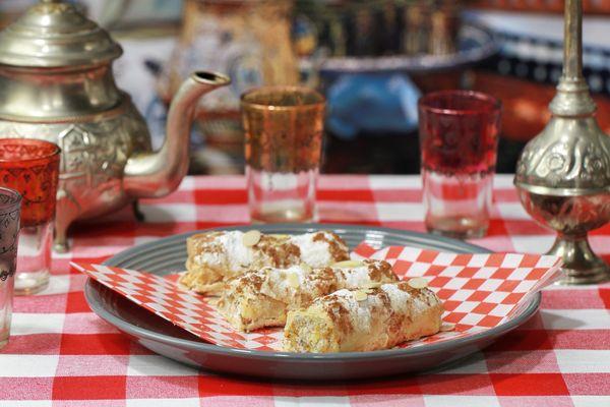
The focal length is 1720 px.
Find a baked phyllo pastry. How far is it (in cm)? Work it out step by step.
Location: (293, 289)
Opposite edges: (220, 309), (390, 267)
Span in pixels = √((390 − 220)² + (309 − 267)²) = 175 px
True span ≈ 9.9 cm
Distance = focal length × true span ÷ span in pixels = 1720 × 9.9 ÷ 175 = 97.3 cm
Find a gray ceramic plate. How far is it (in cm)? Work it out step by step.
Location: (283, 361)
Opposite edges: (90, 306), (524, 322)
Span in pixels = √((524 − 90)² + (322 − 306)²) = 434 px
True span ≈ 22.9 cm
Distance = focal length × true span ÷ span in pixels = 1720 × 22.9 ÷ 434 = 90.8 cm
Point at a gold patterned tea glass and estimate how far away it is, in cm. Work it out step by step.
Location: (283, 152)
Opposite edges: (282, 221), (284, 86)
Span in pixels = √((284 − 282)² + (221 − 86)²) = 135 px
True span ≈ 9.1 cm
Distance = focal length × true span ÷ span in pixels = 1720 × 9.1 ÷ 135 = 115.9 cm
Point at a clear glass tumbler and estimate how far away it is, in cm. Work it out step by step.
Location: (459, 160)
Opposite edges: (458, 237), (459, 91)
Span in pixels = √((459 − 458)² + (237 − 91)²) = 146 px
True span ≈ 9.9 cm
Distance = focal length × true span ÷ span in pixels = 1720 × 9.9 ÷ 146 = 116.6 cm
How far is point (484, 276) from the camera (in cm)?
101.1
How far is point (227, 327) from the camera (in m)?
0.97
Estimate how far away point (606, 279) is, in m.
1.07
